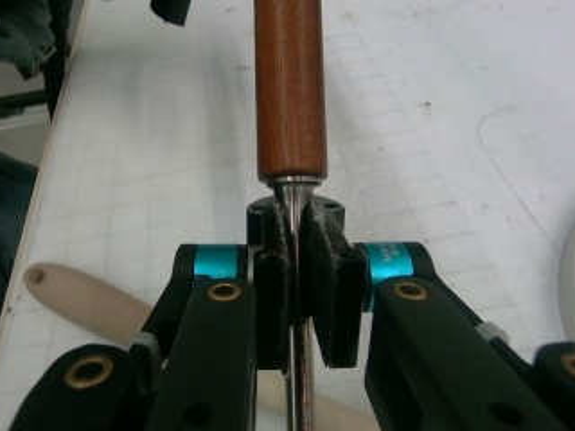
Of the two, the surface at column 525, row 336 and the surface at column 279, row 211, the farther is the surface at column 525, row 336.
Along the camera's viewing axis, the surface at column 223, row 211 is 0.22 m out.
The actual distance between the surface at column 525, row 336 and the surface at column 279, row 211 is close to 0.14 m.
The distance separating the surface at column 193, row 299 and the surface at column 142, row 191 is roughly 0.18 m.
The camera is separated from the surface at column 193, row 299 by 0.07 m.
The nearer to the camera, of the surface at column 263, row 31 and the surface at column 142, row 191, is the surface at column 263, row 31.
